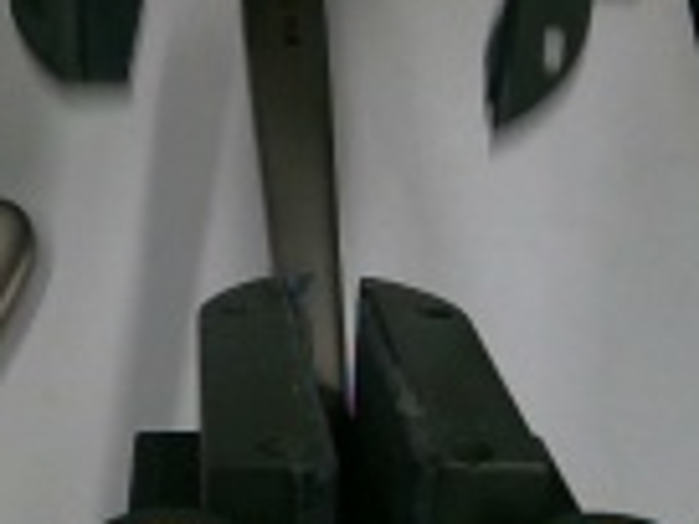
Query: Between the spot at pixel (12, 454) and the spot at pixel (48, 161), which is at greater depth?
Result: The spot at pixel (48, 161).
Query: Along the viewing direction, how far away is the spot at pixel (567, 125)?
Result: 8.7 in.
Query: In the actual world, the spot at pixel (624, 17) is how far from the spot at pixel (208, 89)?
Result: 3.5 in.
